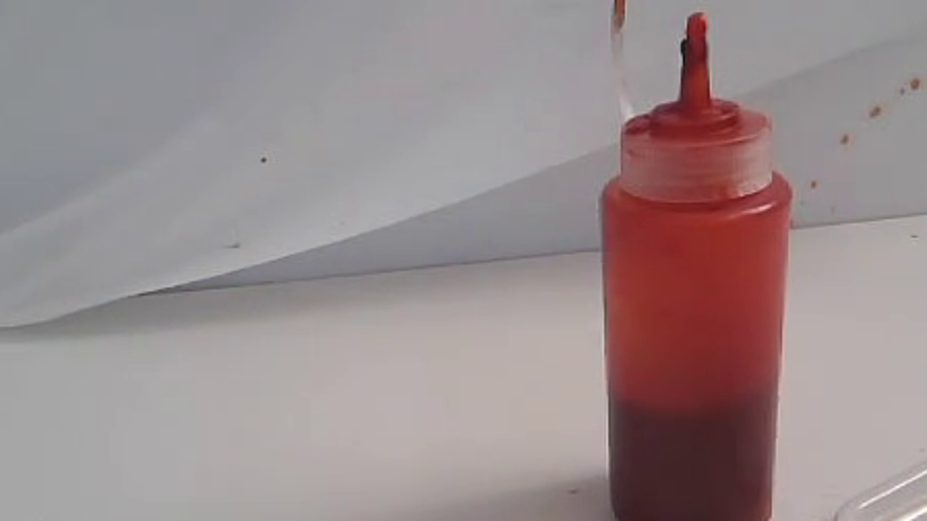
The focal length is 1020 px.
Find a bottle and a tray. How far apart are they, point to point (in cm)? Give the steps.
Bottle: pixel (696, 327), depth ≈ 36.1 cm
Tray: pixel (899, 517), depth ≈ 41.5 cm
Gap in the image plane ≈ 11.8 cm
Depth gap = 41.5 - 36.1 = 5.4 cm
Straight-line distance = √(gap in the image plane² + depth gap²) = √(11.8² + 5.4²) = 13.0 cm
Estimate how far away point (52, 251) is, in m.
0.612
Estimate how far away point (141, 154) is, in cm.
59.0
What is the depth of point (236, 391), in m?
0.549
